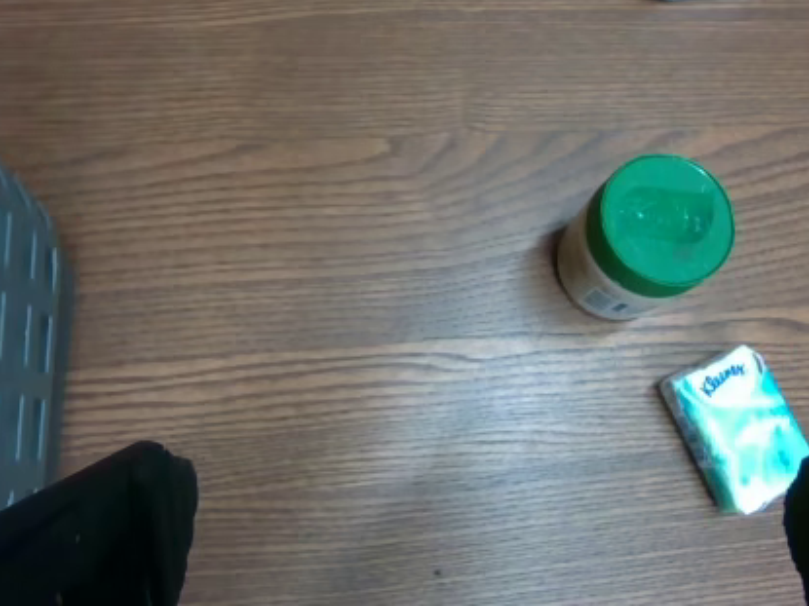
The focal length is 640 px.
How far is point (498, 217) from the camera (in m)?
0.370
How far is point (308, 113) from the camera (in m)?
0.373
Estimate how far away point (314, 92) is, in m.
0.377
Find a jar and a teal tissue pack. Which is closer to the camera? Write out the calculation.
Jar: at (652, 232), depth ~ 28.7 cm
Teal tissue pack: at (747, 443), depth ~ 32.3 cm
Depths: 28.7 < 32.3
Closer: jar
